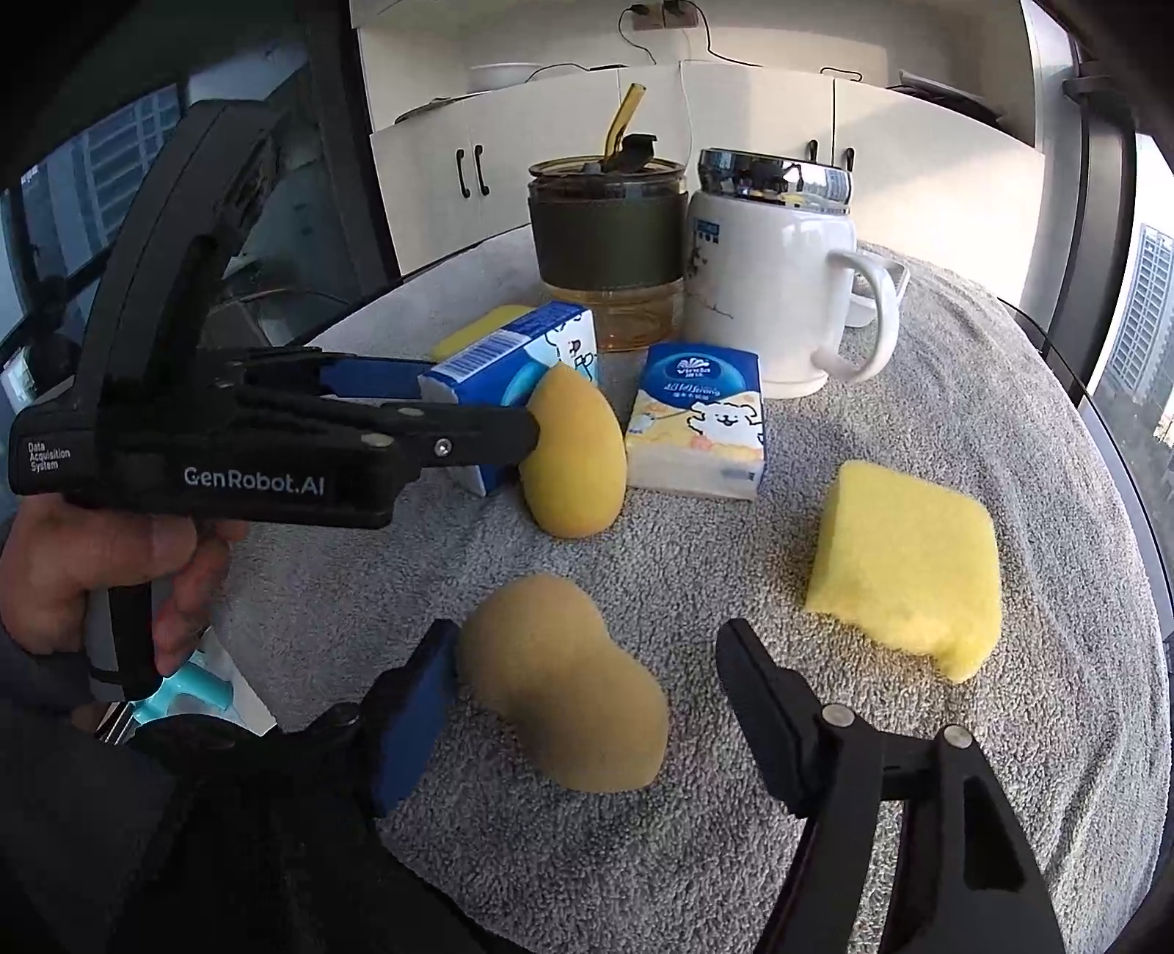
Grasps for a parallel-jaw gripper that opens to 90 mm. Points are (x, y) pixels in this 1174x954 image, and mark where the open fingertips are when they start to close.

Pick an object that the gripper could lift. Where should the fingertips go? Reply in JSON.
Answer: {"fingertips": [[472, 763], [652, 641]]}

